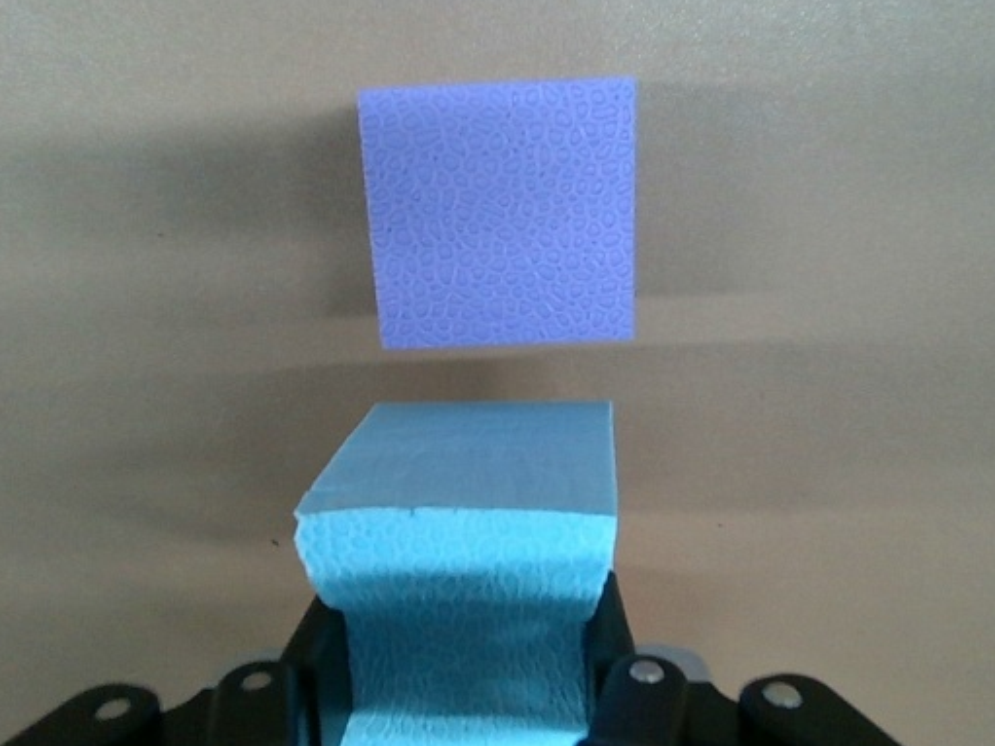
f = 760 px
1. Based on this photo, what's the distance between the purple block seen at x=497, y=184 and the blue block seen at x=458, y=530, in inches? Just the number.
2.9
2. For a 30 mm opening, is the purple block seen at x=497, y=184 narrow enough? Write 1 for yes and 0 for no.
0
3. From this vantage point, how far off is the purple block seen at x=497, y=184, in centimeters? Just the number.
16.2
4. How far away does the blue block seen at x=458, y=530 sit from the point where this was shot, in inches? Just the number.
5.1
